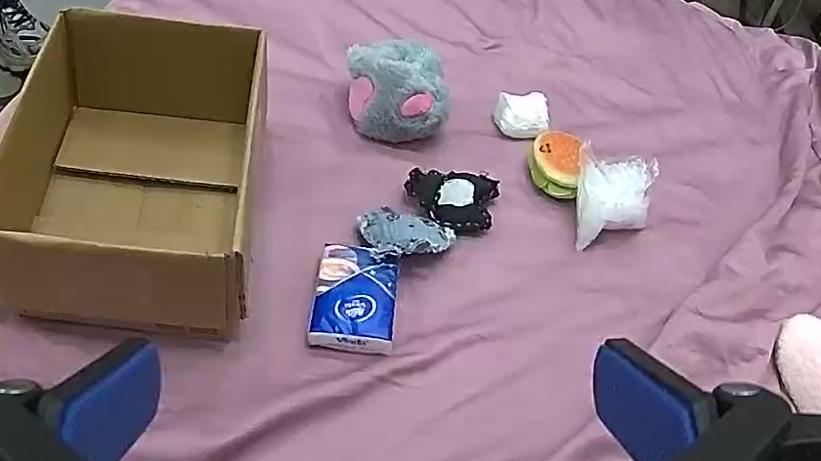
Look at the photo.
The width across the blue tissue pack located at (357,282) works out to 5.0 cm.
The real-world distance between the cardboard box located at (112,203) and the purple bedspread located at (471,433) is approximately 28.7 cm.
